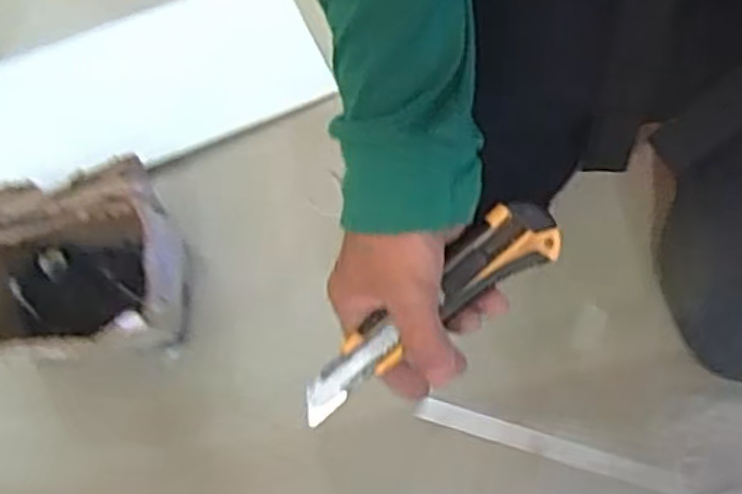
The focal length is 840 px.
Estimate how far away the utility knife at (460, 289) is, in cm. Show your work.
Opposite edges: (305, 391), (552, 216)
Real size parallel to the image plane ≈ 16.6 cm
Size in the image = √((552 − 305)² + (391 − 216)²) = 303 px
Depth = focal length × real size / size in the image = 840 × 16.6 / 303 = 46.0 cm
